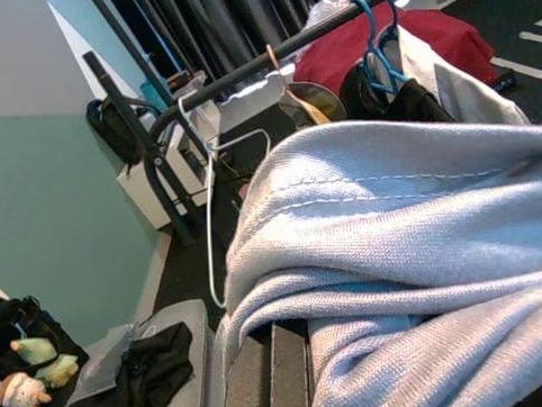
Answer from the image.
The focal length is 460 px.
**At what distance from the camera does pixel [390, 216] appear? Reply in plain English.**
From the lens, pixel [390, 216] is about 8.6 centimeters away.

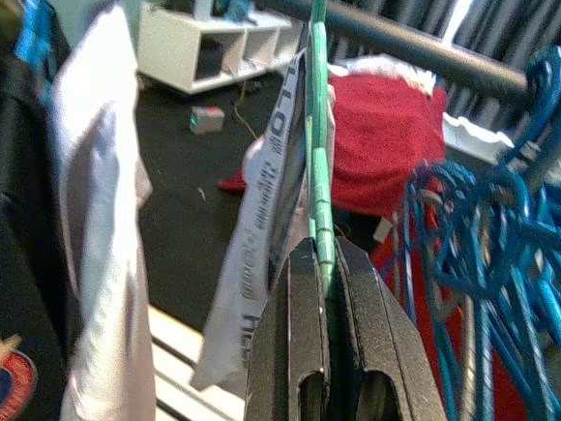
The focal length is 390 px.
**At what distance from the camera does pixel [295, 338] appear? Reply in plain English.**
From the lens, pixel [295, 338] is about 7.0 centimeters away.

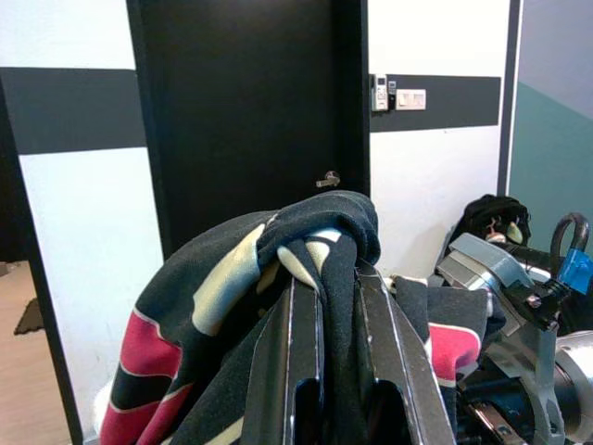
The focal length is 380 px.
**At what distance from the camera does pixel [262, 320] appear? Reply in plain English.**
From the lens, pixel [262, 320] is about 8.8 centimeters away.

